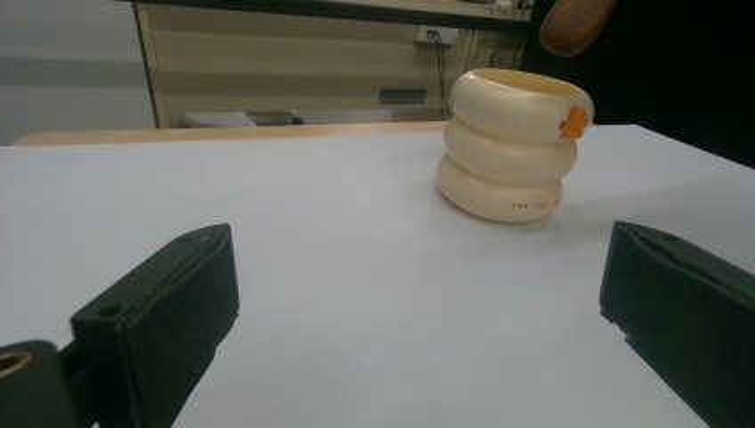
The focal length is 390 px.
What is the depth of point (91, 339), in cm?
5.4
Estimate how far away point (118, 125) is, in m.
1.211
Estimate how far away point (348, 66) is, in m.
1.447
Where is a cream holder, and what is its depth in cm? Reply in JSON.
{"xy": [522, 111], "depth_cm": 25.1}
